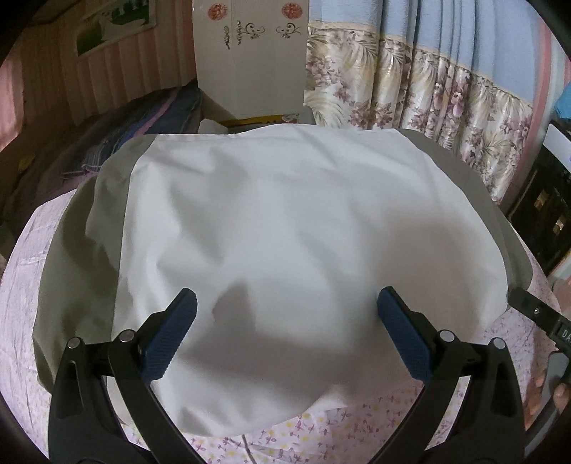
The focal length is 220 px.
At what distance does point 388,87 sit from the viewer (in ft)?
1.14

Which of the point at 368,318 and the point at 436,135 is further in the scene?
the point at 436,135

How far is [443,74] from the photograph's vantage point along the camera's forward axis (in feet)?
1.04

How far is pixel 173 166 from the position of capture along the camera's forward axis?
195 mm

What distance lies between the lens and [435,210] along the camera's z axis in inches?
7.00

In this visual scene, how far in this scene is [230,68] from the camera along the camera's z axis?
1.80 metres

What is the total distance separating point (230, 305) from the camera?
0.13m

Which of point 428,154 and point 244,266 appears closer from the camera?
point 244,266

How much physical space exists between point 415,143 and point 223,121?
2.39 meters

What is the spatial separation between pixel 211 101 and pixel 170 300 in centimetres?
247.9

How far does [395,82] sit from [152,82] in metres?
3.04

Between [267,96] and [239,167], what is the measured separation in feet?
7.79

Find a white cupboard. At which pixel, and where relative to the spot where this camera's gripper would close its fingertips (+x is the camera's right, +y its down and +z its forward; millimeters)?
[250, 61], offset (-365, -1774, 1654)

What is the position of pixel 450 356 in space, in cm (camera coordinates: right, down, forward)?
(5.7, 4.4, 5.1)

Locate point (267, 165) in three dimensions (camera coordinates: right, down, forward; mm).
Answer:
(-18, -65, 219)

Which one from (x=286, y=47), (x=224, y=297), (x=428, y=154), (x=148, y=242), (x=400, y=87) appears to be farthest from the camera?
(x=286, y=47)

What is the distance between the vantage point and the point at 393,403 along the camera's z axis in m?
0.09

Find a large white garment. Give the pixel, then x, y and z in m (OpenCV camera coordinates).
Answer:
[286,232], at (0.000, 0.003, 0.162)

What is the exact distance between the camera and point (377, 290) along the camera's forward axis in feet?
0.43
